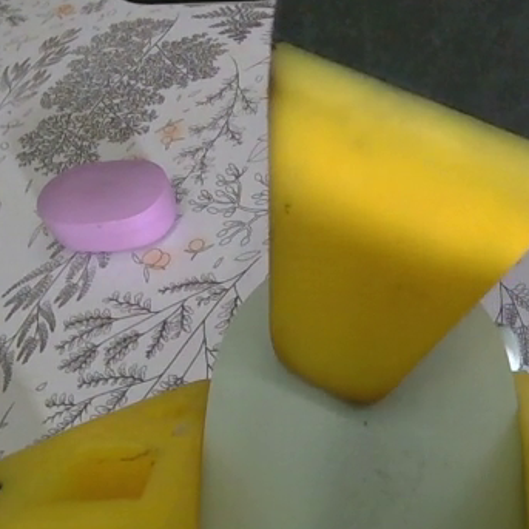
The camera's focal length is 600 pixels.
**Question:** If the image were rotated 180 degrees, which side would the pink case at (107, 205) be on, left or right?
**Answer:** right

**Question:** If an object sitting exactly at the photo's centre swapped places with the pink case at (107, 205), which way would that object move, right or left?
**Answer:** left

